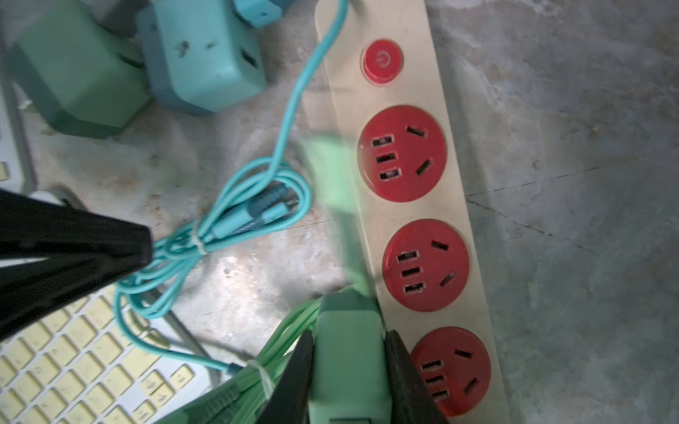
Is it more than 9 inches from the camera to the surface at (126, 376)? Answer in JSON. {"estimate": false}
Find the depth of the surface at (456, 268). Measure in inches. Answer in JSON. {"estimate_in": 3.9}
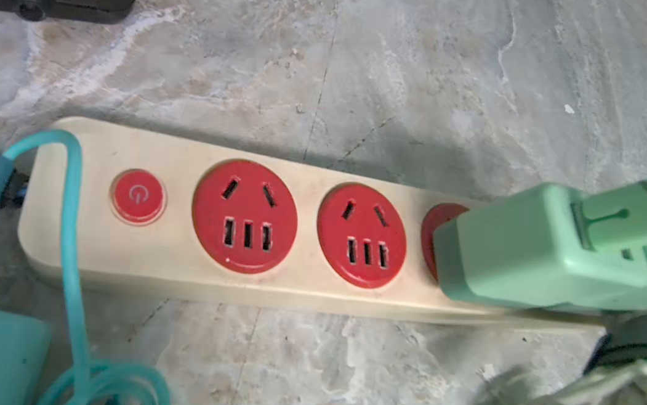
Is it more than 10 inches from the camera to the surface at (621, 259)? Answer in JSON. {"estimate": false}
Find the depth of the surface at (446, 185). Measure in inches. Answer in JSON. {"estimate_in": 9.2}
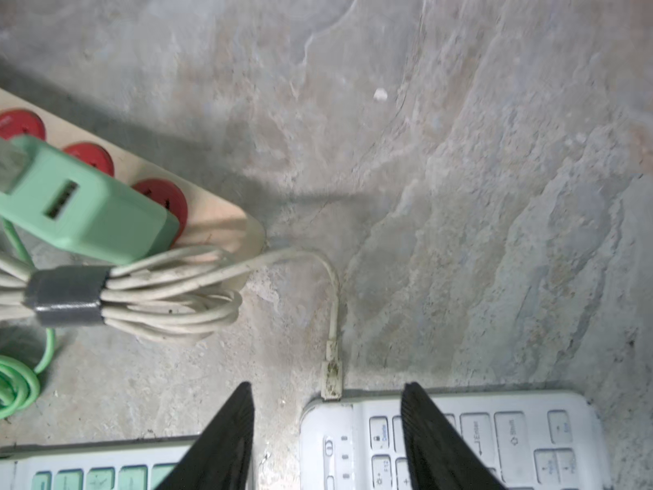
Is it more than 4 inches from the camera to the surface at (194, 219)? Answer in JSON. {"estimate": true}
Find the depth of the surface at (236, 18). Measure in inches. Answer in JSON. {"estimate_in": 7.6}
